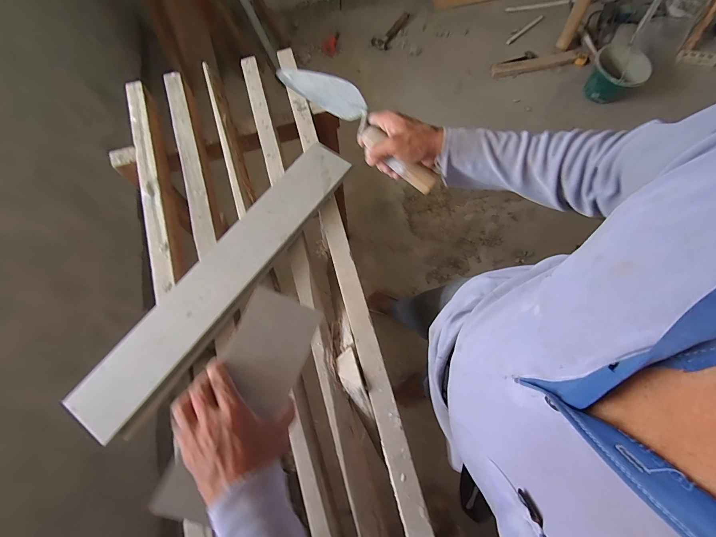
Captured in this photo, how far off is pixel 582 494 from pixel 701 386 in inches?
3.46

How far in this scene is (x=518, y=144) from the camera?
14.84 inches

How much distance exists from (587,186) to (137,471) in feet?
4.78

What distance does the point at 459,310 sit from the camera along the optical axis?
42.0 centimetres

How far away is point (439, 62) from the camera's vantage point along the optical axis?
172.2 cm

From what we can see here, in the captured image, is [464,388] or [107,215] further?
[107,215]

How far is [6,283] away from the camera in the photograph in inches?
29.26

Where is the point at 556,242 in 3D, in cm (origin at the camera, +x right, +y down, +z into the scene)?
(93.2, -12.3, 141.5)

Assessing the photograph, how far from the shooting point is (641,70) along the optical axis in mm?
1502

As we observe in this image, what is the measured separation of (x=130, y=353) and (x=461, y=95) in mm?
1856

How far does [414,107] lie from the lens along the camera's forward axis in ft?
6.41

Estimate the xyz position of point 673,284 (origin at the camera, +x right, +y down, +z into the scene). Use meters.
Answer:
(0.171, 0.009, 0.163)

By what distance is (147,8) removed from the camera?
1.36 meters

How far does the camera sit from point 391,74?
182.0 centimetres

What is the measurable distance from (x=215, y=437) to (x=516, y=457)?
271mm

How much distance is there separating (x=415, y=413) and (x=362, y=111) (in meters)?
1.14

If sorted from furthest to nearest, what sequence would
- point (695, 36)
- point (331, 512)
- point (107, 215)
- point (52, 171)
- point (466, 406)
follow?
point (695, 36), point (107, 215), point (52, 171), point (331, 512), point (466, 406)

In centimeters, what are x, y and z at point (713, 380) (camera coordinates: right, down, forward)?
(16.5, 5.2, 13.9)

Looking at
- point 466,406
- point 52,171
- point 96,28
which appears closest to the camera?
point 466,406

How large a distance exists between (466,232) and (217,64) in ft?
5.11

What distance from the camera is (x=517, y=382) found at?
24.5cm

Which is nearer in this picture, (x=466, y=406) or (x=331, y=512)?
(x=466, y=406)
